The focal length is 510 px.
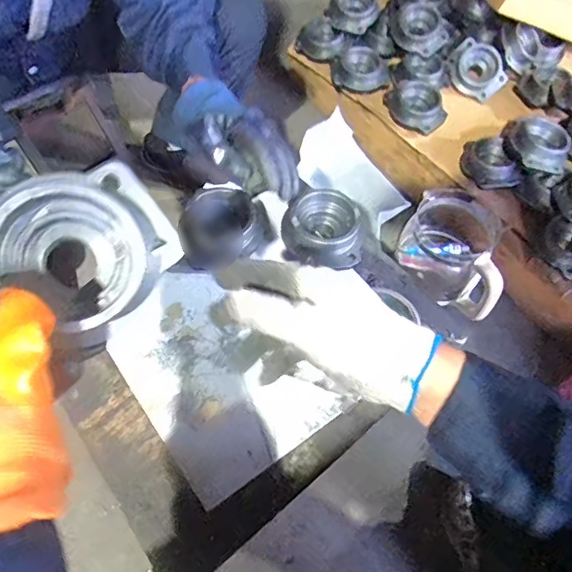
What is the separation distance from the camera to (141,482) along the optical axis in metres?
0.512

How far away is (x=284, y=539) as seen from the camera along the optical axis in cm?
72.9

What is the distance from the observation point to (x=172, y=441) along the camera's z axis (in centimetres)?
52.8

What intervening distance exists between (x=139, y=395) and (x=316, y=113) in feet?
3.016

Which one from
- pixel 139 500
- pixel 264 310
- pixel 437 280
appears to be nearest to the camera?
pixel 264 310

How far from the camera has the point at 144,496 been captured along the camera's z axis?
1.664 feet

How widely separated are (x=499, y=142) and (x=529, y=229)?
0.581 feet

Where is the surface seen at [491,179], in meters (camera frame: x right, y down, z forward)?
(0.370, -0.192, 0.922)

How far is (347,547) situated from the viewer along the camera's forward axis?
2.423ft

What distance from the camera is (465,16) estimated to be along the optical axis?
1.198 metres

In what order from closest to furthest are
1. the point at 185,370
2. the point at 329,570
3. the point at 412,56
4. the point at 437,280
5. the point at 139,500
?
the point at 139,500
the point at 185,370
the point at 329,570
the point at 437,280
the point at 412,56

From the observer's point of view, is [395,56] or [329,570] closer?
[329,570]

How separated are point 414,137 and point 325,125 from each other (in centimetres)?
18.4

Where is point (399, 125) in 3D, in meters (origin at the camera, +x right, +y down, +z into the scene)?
(0.230, -0.326, 1.037)

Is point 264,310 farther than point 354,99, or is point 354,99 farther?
point 354,99

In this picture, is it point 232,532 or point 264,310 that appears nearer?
point 264,310

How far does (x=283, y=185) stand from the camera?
1.852 feet

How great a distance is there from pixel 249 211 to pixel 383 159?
0.555m

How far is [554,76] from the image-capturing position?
1.052 m

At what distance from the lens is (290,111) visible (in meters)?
1.273

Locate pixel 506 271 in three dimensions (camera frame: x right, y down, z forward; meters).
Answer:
(0.403, -0.026, 0.931)

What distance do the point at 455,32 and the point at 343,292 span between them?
1.013 metres

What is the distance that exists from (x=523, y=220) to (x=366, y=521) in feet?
1.876
